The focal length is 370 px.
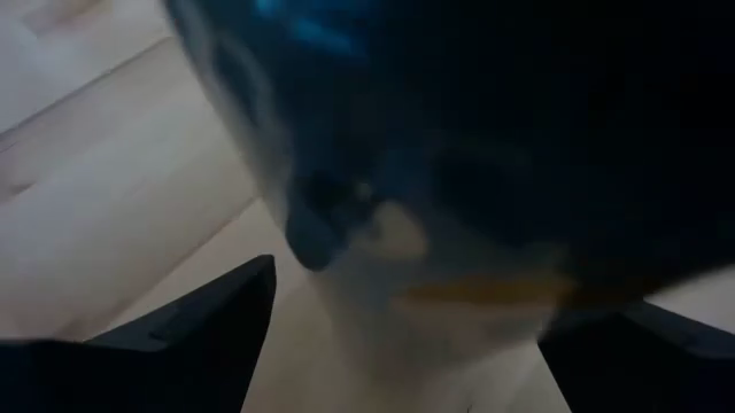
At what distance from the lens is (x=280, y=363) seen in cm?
15.3

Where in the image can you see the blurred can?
(461, 149)

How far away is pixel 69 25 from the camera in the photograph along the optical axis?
9.59 inches

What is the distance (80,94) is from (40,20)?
0.081 meters

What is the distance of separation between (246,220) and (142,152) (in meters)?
0.075

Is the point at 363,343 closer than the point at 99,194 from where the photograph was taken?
Yes

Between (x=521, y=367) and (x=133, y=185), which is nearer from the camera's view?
(x=521, y=367)

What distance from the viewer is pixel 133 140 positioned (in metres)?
0.203

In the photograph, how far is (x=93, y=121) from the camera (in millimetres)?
209

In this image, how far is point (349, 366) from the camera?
0.153 meters

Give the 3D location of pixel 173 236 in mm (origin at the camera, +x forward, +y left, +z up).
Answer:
(178, 94, -13)

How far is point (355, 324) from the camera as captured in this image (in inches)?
6.30

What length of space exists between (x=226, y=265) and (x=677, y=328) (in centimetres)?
16.1

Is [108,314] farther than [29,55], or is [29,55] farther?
[29,55]

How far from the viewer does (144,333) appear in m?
0.059

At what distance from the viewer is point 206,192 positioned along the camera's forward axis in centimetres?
18.9

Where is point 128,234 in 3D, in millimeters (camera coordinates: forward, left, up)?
(179, 117, -12)

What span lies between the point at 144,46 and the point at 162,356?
24.8 centimetres
